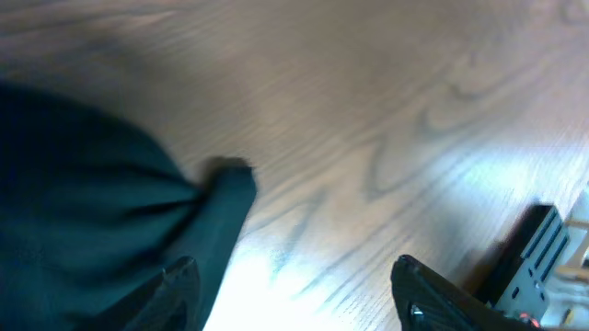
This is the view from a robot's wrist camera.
1. What distance is point column 226, row 56 from the camera at, in cm?
23.6 cm, roughly.
2. Does point column 35, row 128 appear closer to the camera than point column 176, row 293 in this picture?
no
3. Give me the direct distance from point column 548, row 97 to point column 382, row 169. I need it in cm.
Looks like 34.5 cm.
4. Estimate depth: point column 382, row 169. I need it in cm.
29.4 cm, roughly.
